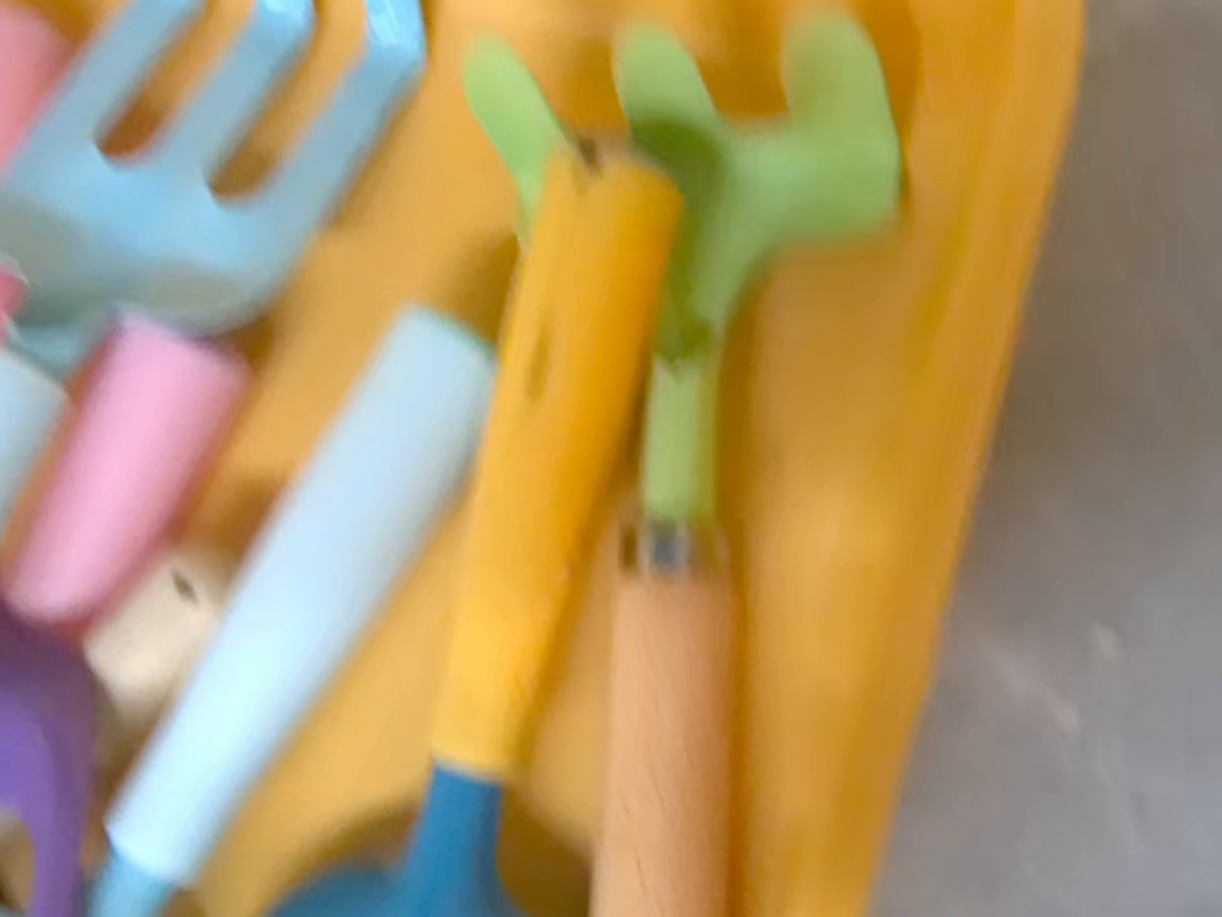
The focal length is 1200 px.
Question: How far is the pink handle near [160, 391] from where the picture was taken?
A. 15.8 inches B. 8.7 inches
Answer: B. 8.7 inches

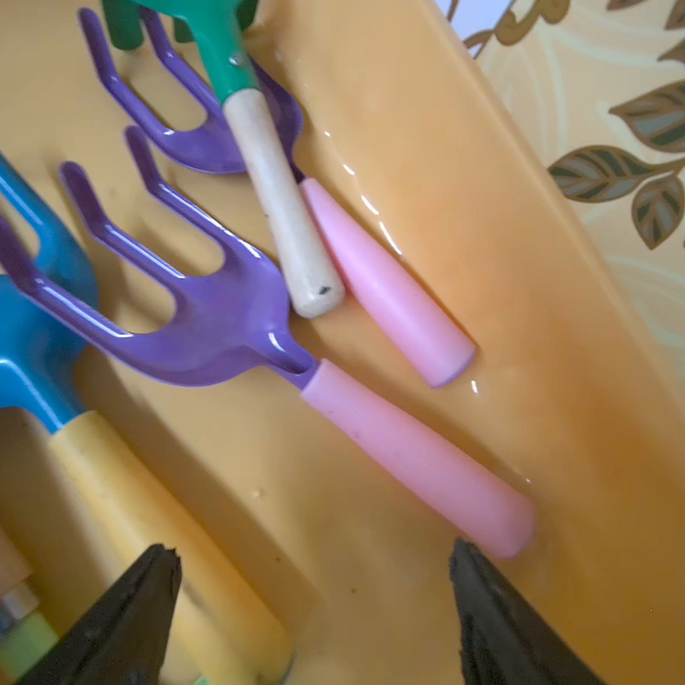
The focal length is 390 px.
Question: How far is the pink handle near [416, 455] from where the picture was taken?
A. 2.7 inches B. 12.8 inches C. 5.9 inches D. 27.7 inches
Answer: C. 5.9 inches

